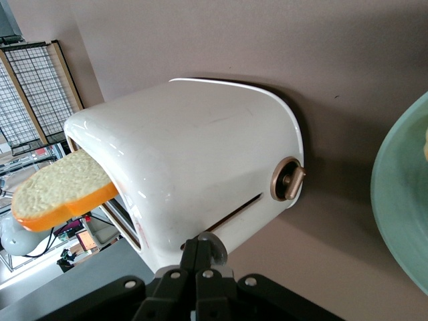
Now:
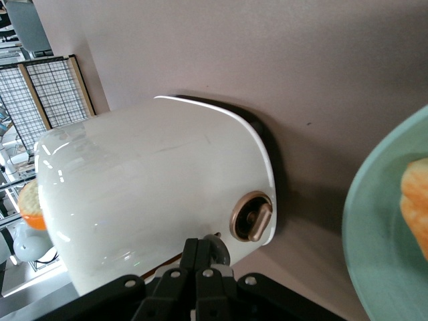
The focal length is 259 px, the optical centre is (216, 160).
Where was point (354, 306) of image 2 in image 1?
[368, 251]
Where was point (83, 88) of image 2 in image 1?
[68, 76]
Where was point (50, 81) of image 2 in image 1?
[29, 69]
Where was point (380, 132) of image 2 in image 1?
[403, 99]
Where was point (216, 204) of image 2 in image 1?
[261, 168]
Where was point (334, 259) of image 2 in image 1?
[353, 213]
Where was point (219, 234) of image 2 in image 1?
[261, 195]
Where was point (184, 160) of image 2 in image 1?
[234, 130]
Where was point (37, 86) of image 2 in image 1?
[16, 74]
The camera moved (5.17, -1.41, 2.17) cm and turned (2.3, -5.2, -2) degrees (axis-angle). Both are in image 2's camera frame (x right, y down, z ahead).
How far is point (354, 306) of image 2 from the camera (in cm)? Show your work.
In image 1: (368, 251)
Lens distortion: small
With the camera's turn undone = (368, 251) rotated by (-2.3, 5.2, 2) degrees = (401, 275)
Shift in x = 401 − 354 = 47 px
Pixels from centre = 401 − 216 = 185 px
Depth = (focal length × move right − pixels from centre × move ahead) ÷ shift = (259 × 5.17 − 185 × 2.17) ÷ 47 = (1339.03 − 401.45) ÷ 47 = 937.58 ÷ 47 = 19.9 cm
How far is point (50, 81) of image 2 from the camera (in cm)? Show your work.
In image 1: (29, 69)
Lens distortion: small
With the camera's turn undone = (29, 69) rotated by (-2.3, 5.2, 2) degrees = (68, 80)
Shift in x = 68 − 50 = 18 px
Pixels from centre = 68 − 216 = -148 px
Depth = (focal length × move right − pixels from centre × move ahead) ÷ shift = (259 × 5.17 − (-148) × 2.17) ÷ 18 = (1339.03 − (-321.16)) ÷ 18 = 1660.19 ÷ 18 = 92.2 cm
